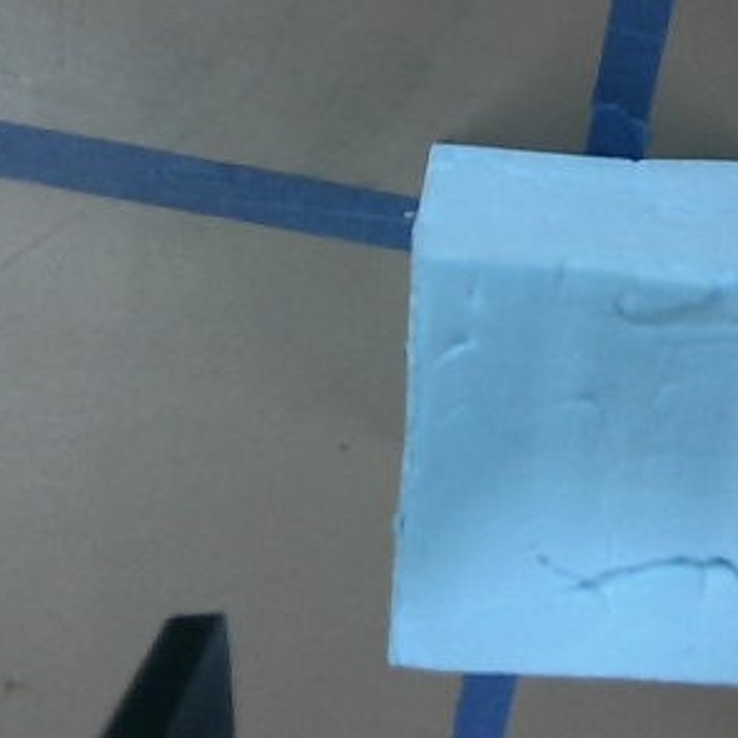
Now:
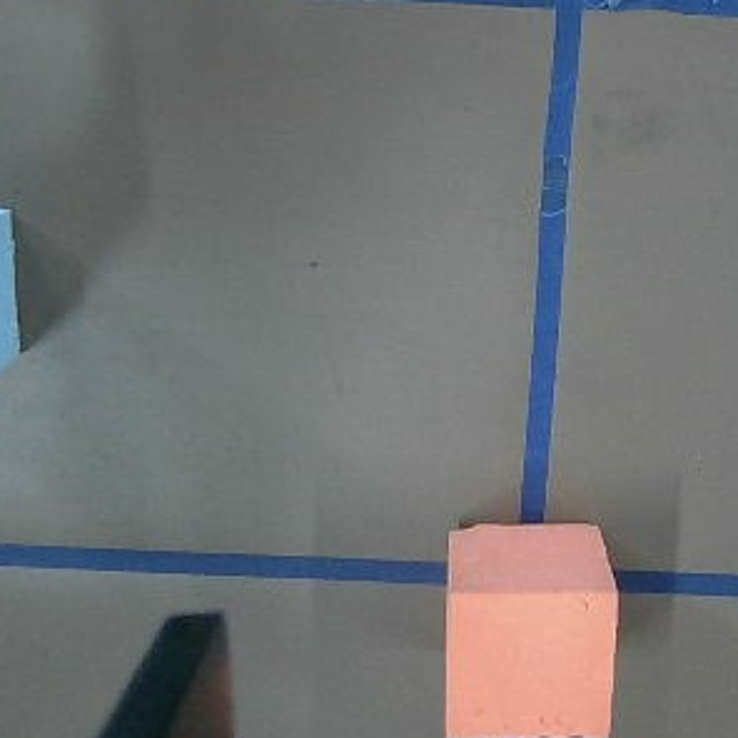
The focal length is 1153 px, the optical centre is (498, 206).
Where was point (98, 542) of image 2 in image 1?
out of view
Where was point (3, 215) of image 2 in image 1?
out of view
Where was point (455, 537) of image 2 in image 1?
out of view
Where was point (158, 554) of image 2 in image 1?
out of view
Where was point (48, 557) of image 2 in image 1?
out of view
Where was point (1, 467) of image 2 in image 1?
out of view
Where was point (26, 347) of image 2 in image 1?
out of view
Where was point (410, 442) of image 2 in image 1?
out of view
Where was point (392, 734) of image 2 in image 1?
out of view
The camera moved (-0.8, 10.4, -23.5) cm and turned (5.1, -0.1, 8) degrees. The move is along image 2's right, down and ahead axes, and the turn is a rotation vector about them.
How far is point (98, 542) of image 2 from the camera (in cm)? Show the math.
Same point in image 1: out of view, so can't triangulate
Depth by eye ≈ 47.2 cm
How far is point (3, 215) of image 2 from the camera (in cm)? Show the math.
Same point in image 1: out of view, so can't triangulate
Depth by eye ≈ 43.7 cm
